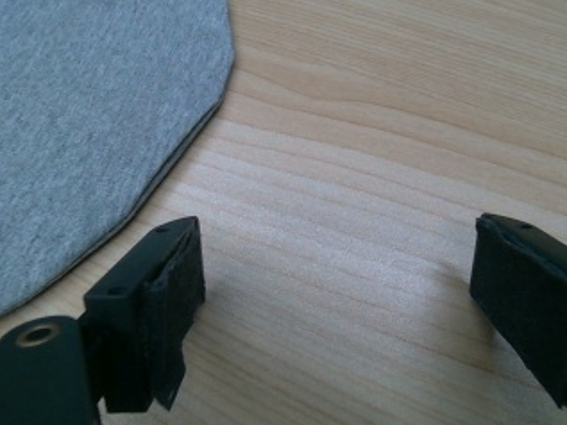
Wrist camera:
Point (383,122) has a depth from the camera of 14.3 centimeters.
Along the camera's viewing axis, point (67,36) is 17.5 centimeters out.
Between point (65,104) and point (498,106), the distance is 16.6 centimeters.
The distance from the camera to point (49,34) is 17.6 centimeters.
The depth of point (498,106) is 13.9 centimeters.
